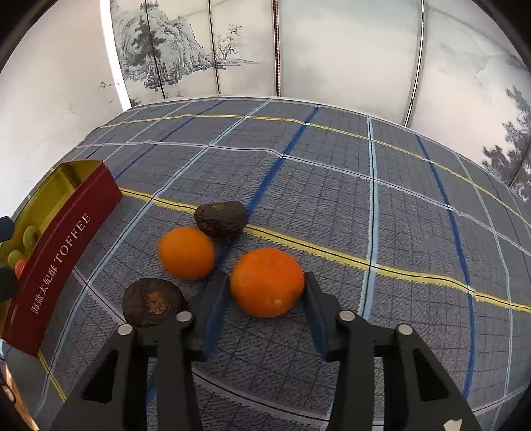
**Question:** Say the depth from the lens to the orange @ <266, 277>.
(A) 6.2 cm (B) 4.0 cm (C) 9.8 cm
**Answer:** (C)

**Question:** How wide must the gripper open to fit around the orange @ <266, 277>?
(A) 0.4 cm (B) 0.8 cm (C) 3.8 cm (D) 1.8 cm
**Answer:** (C)

